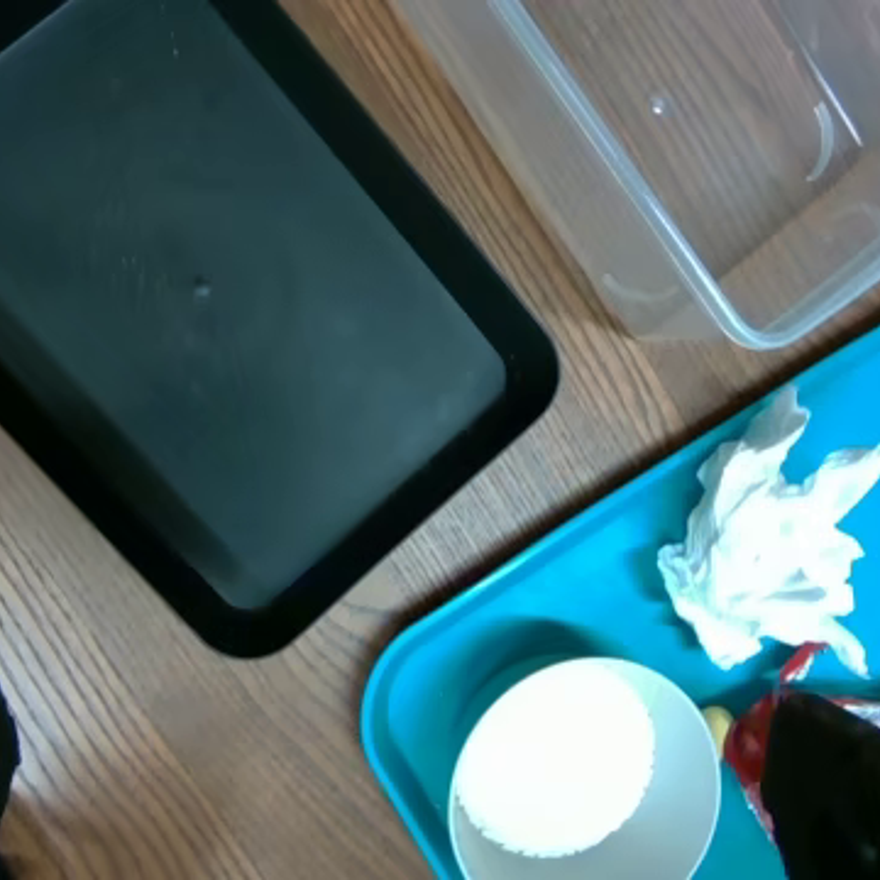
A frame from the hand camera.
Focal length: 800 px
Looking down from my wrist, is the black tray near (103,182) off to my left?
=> yes
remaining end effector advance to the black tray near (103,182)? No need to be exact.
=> 28 cm
